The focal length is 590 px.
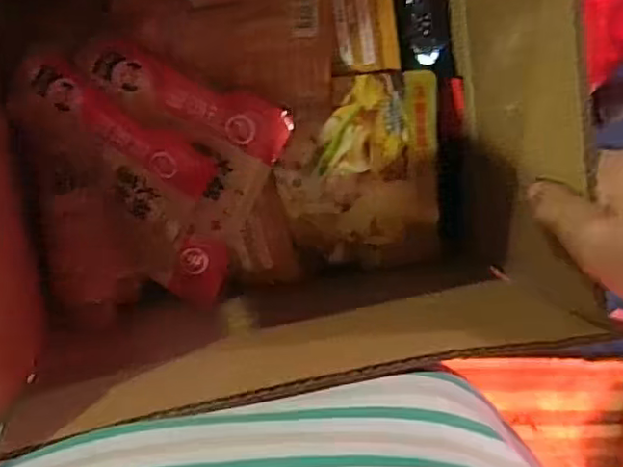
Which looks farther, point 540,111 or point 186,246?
point 186,246

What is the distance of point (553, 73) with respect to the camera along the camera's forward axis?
341 millimetres

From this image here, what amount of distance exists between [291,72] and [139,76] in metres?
0.112

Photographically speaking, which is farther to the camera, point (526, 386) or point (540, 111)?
point (526, 386)

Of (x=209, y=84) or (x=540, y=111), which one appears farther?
(x=209, y=84)

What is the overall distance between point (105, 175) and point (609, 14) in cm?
100.9

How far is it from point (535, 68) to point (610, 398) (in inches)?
25.10

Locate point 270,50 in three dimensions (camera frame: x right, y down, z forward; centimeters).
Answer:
(-3.2, -13.6, 42.4)

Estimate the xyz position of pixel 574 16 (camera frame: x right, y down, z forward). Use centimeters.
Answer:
(12.9, -11.1, 31.4)

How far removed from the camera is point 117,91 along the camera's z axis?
1.334 ft

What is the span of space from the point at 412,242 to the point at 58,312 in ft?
0.923

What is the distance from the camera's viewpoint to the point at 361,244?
0.488m

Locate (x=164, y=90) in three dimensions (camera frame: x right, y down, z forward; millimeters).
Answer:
(-107, -105, 406)

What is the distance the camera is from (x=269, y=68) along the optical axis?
1.400 feet

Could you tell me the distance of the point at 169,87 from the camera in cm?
40.6

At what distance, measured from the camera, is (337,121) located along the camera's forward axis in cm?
44.6

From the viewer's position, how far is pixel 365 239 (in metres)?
0.483

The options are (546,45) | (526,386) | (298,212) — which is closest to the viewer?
(546,45)

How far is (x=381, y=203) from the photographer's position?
469mm

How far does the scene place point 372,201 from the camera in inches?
18.43

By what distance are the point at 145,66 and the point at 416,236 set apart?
9.62 inches

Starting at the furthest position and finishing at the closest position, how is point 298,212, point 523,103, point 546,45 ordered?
point 298,212
point 523,103
point 546,45

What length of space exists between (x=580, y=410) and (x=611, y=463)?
0.073m
